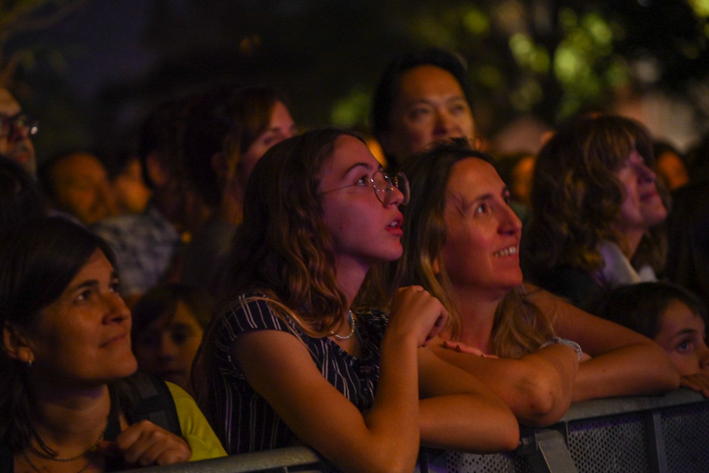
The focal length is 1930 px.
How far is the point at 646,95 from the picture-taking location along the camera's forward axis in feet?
78.7

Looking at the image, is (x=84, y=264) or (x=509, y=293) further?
(x=509, y=293)

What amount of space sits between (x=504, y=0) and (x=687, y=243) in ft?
82.3

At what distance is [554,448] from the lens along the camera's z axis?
5437 millimetres

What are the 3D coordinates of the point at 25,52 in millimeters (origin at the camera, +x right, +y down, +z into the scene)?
(-2150, -1203, 12633)

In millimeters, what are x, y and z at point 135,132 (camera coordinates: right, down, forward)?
(-3929, -1861, 34594)

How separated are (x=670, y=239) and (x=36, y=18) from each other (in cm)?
548

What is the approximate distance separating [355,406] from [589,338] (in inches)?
76.9

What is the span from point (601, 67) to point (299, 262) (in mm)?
18213

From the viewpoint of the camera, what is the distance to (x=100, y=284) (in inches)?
219

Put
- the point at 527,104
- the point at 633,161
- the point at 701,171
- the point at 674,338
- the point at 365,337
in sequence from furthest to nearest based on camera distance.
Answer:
the point at 527,104 → the point at 701,171 → the point at 633,161 → the point at 674,338 → the point at 365,337

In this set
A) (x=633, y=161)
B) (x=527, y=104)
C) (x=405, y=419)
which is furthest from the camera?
(x=527, y=104)

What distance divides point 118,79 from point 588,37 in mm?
26470

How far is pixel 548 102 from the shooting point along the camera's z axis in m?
27.1

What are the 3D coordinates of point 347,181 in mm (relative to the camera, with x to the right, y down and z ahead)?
(-21, -169, 5953)

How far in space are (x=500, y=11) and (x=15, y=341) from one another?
3012 cm

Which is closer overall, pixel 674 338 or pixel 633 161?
pixel 674 338

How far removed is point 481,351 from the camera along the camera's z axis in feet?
21.9

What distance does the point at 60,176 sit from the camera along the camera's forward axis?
13.0m

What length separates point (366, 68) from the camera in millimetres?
43687

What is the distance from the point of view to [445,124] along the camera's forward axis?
357 inches

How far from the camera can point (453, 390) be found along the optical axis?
566 centimetres

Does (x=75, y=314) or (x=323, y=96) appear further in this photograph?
(x=323, y=96)
